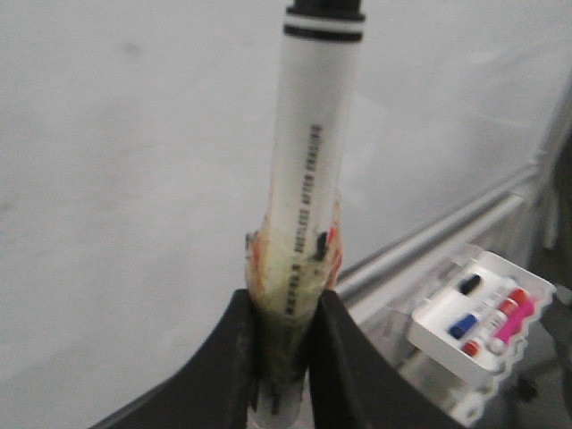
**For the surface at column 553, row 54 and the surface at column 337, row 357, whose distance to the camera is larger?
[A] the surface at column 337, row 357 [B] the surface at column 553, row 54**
[B]

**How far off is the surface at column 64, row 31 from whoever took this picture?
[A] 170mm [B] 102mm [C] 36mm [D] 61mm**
[B]

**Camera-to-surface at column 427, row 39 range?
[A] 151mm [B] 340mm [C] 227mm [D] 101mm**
[C]

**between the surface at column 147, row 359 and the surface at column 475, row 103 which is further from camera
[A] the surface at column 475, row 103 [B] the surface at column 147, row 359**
[A]

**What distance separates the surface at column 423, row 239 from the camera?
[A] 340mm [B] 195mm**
[A]

